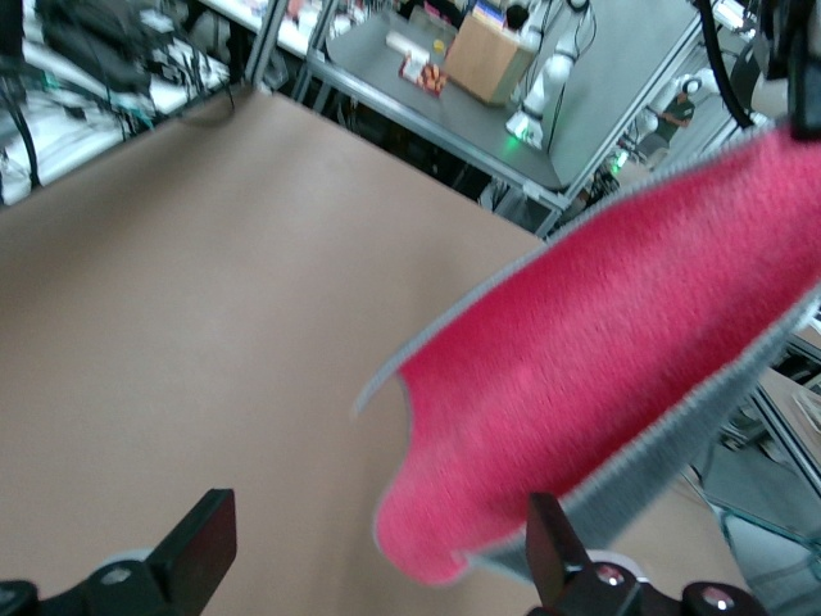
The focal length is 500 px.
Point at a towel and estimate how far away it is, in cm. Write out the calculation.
Pixel: (583, 372)
Endpoints: (528, 257), (691, 458)
Size in the image = sqrt((691 - 528)^2 + (458 - 257)^2) = 259 px
Actual size: about 10.8 cm
Depth = focal length * actual size / size in the image = 500 * 10.8 / 259 = 20.8 cm
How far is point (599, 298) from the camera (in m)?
0.206
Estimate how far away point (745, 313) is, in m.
0.178
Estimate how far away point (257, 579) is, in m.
0.455
